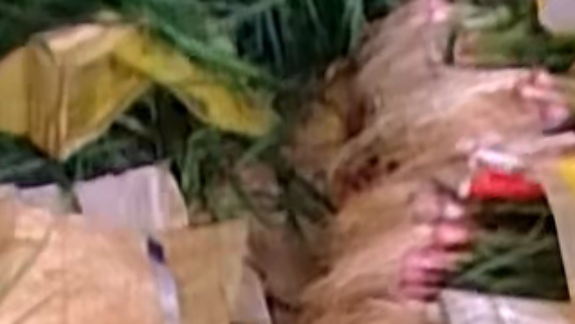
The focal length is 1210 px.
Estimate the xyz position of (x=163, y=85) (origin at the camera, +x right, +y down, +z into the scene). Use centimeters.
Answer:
(-13.5, -8.3, 130.1)

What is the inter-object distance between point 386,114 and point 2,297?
38.0 centimetres

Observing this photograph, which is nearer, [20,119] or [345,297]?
[345,297]

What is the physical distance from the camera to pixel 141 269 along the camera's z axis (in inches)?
41.47

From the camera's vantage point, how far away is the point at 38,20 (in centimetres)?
138.7

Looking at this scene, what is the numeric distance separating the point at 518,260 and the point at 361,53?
1.852ft

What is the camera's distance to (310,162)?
4.363 feet

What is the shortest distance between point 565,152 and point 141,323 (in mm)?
367

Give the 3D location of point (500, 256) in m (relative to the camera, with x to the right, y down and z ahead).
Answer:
(0.160, 0.071, 0.922)

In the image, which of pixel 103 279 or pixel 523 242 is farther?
pixel 103 279

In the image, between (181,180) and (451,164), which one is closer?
(451,164)

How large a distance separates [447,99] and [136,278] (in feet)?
1.023

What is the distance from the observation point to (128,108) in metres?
1.329

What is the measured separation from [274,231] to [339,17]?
17.04 inches

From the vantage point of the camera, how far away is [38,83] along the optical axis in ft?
4.108

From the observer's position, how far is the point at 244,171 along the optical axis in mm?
1298

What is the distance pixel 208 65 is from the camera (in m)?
1.349

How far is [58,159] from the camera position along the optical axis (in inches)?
51.42

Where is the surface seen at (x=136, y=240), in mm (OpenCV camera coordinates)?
(-139, 72, 1108)

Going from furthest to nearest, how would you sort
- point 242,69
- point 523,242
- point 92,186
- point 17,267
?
point 242,69, point 92,186, point 17,267, point 523,242

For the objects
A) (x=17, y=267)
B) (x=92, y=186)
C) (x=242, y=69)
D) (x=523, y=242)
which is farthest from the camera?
(x=242, y=69)

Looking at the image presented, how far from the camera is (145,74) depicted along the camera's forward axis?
1.308 metres

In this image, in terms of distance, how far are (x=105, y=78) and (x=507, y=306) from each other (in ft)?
2.017
